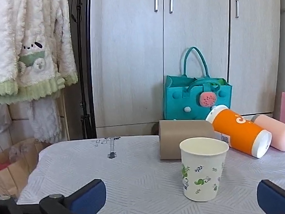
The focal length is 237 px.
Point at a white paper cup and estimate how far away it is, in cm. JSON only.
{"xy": [203, 173], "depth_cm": 31.4}
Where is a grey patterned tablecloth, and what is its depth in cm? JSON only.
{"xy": [129, 178], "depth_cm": 38.7}
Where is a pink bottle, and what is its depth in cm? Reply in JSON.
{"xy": [277, 132], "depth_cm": 48.7}
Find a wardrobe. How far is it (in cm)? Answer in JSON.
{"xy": [185, 25], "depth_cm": 106.0}
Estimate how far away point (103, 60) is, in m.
1.010
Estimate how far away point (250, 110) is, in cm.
133.0
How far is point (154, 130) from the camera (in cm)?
111.1
